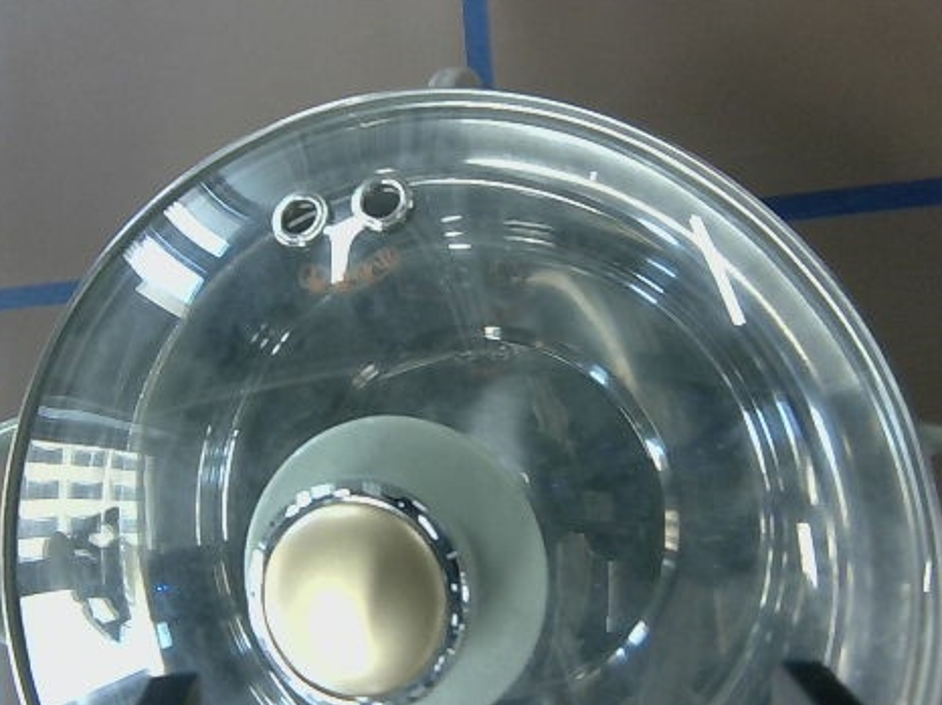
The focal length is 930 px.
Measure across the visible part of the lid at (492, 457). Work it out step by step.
Real size ≈ 23.3 cm
Opposite edges: (12, 461), (918, 454)
Size in pixels = sqrt((918 - 12)^2 + (461 - 454)^2) = 906 px
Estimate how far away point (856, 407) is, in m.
0.218
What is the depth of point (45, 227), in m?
0.426
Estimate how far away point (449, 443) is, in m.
0.203
